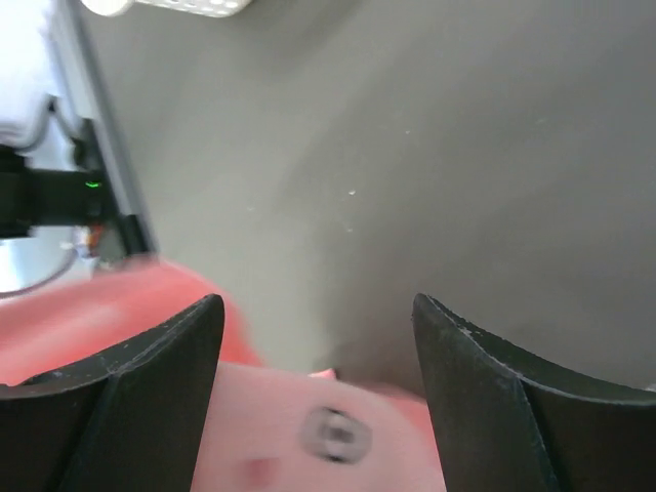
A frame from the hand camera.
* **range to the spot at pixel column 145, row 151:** 39 centimetres.
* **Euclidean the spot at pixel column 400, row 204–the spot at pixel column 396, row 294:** 5 centimetres.
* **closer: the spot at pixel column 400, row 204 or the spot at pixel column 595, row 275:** The spot at pixel column 595, row 275.
